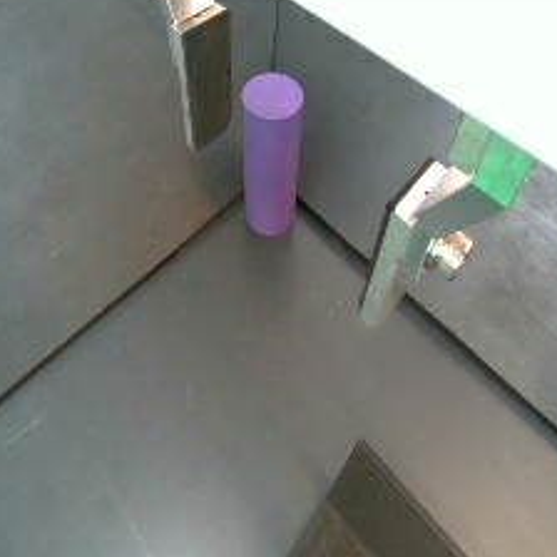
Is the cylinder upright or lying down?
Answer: The cylinder is standing upright.
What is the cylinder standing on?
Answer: the grey floor surface
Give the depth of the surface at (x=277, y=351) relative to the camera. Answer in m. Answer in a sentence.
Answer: The surface at (x=277, y=351) sits about 0.322 m away.
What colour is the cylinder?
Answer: purple
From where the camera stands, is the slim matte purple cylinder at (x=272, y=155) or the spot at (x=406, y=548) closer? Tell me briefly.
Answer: The spot at (x=406, y=548), I think.
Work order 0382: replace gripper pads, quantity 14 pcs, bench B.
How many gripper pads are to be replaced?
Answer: The work order calls for 14 pcs.
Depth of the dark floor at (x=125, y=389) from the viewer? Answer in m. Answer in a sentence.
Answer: The depth is 0.299 m.
